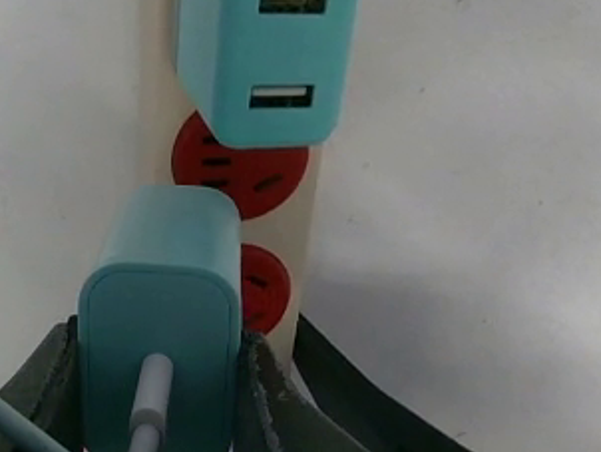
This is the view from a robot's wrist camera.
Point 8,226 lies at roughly 23.0 centimeters from the camera.
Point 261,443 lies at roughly 9.3 centimeters from the camera.
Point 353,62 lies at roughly 23.3 centimeters from the camera.
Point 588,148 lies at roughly 26.8 centimeters from the camera.
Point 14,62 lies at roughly 20.8 centimeters from the camera.
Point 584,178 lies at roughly 27.4 centimeters from the camera.
